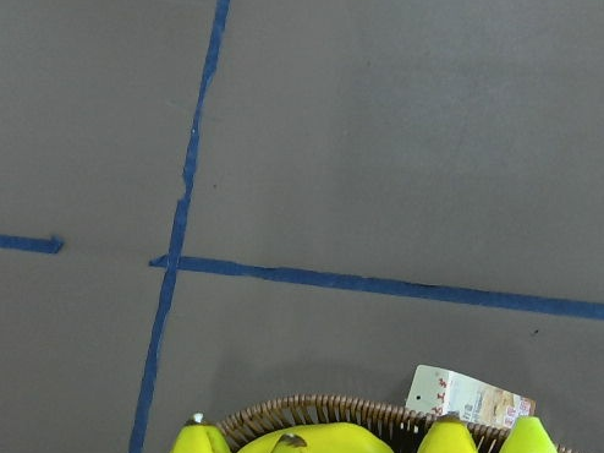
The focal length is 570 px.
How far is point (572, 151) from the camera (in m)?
0.36
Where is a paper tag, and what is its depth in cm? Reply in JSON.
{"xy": [439, 392], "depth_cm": 33.9}
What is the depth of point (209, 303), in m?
0.38
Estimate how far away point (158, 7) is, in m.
0.43
